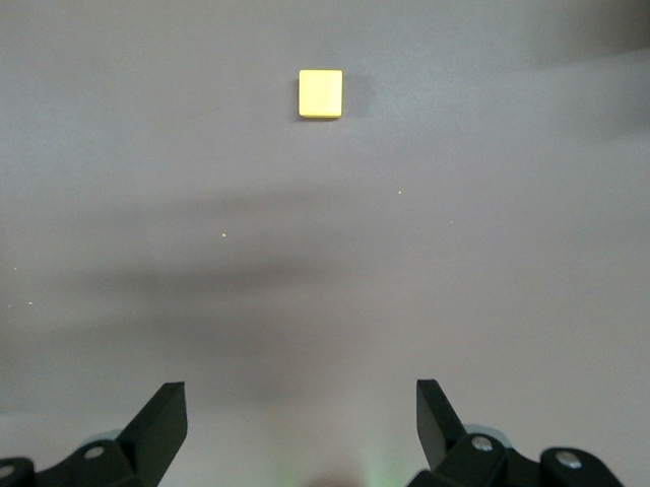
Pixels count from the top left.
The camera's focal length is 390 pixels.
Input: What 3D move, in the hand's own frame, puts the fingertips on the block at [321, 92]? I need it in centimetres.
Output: Right by 0.7 centimeters, up by 20.0 centimeters, forward by 31.2 centimeters
